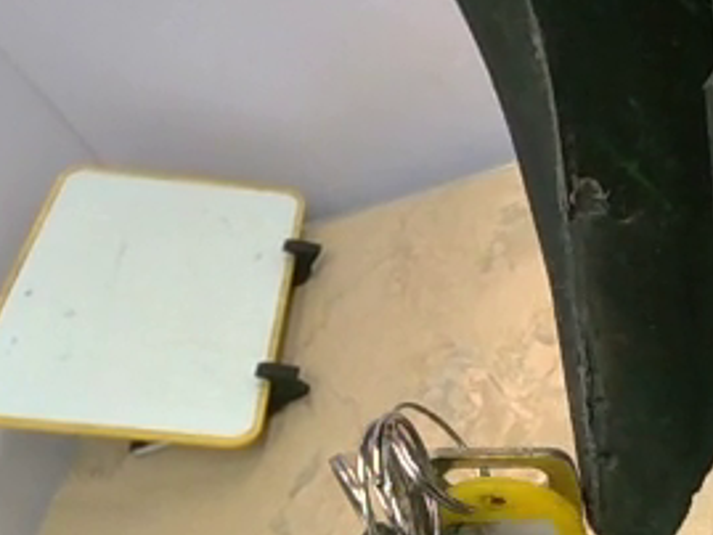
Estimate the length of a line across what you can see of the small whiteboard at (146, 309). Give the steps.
Physical size ≈ 20.9 cm
Edge pixels: (5, 289), (281, 328)
Size in pixels = sqrt((281 - 5)^2 + (328 - 289)^2) = 279 px
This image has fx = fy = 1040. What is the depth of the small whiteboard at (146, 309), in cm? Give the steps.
Depth = focal length * physical size / size in pixels = 1040 * 20.9 / 279 = 77.9 cm
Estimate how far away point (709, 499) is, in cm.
55.1
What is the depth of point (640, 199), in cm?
15.1
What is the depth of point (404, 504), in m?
0.147
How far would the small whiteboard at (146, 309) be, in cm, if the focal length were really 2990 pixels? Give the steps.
Depth = focal length * physical size / size in pixels = 2990 * 20.9 / 279 = 224.0 cm
